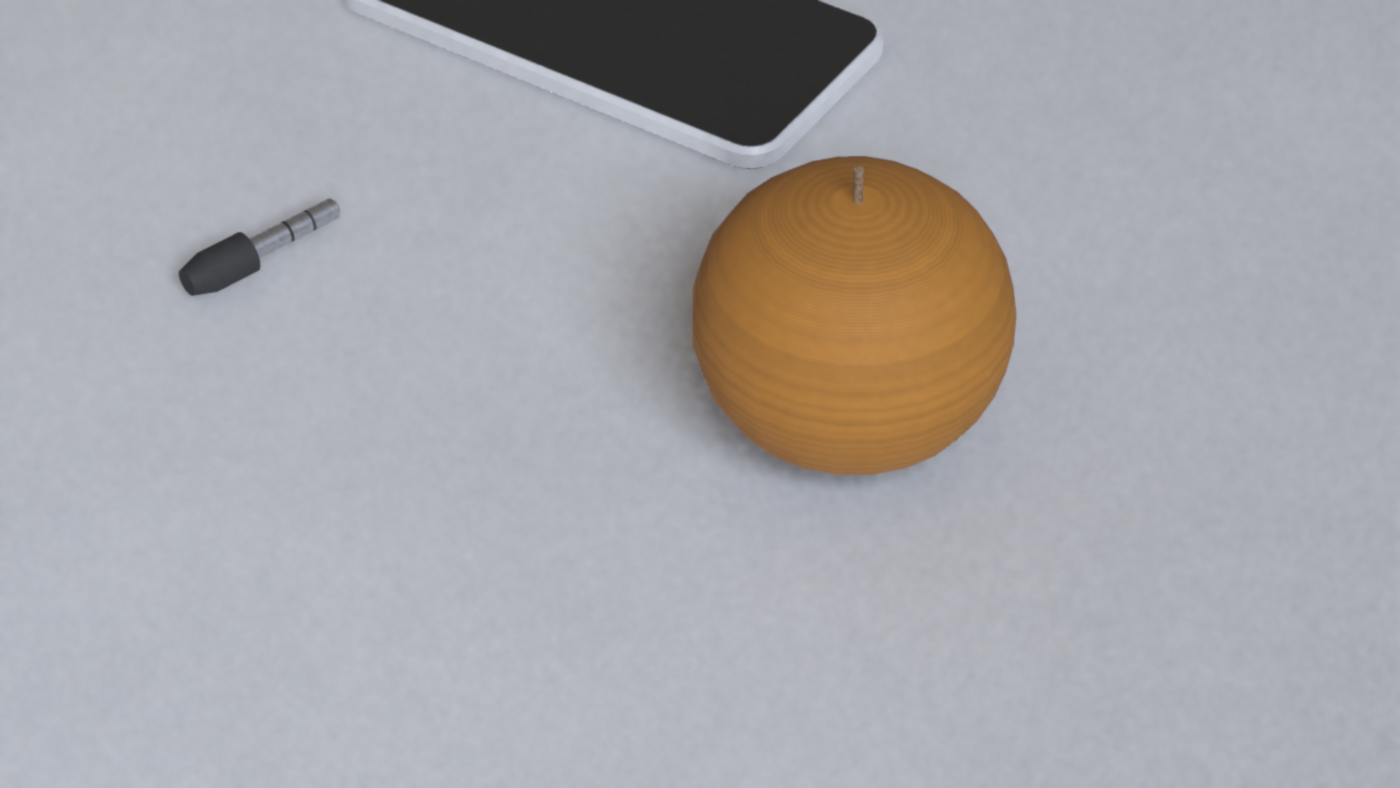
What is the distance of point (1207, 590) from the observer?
0.762m

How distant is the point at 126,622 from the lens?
756 mm

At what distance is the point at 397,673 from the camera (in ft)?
2.438

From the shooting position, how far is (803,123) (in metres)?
0.889

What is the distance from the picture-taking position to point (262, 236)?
33.41 inches

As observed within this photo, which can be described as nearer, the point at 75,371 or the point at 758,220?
the point at 758,220

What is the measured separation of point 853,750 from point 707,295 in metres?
0.121

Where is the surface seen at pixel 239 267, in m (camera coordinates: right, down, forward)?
(-0.128, -0.035, 0.841)

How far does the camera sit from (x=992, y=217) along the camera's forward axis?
867 mm

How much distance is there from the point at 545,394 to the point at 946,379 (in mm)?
122

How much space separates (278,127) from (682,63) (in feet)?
0.399

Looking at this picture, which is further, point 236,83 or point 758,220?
point 236,83

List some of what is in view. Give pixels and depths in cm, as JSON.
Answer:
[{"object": "plug", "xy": [248, 252], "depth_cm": 84.2}]

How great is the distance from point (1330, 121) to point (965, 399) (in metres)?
0.204

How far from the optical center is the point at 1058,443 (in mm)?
800

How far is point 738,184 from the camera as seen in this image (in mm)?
879

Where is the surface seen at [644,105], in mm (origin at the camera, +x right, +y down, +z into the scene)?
(-16, -85, 892)

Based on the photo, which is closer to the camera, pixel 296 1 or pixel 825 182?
pixel 825 182
